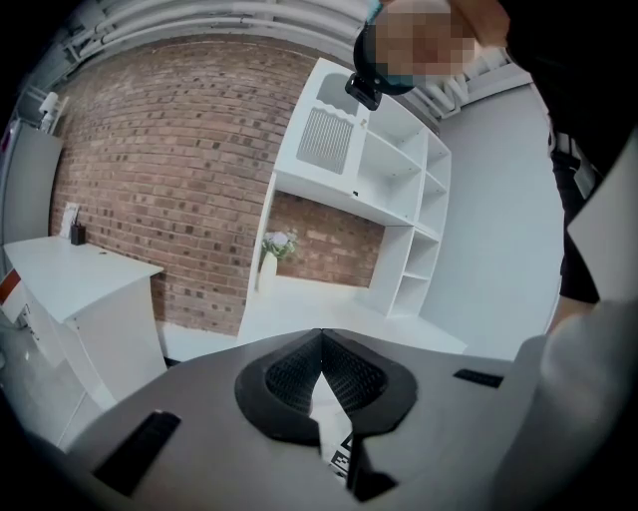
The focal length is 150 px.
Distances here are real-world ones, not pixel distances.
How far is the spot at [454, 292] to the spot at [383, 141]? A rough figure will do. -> 100 cm
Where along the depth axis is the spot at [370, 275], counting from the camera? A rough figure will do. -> 102 cm
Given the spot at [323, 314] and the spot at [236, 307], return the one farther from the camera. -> the spot at [236, 307]
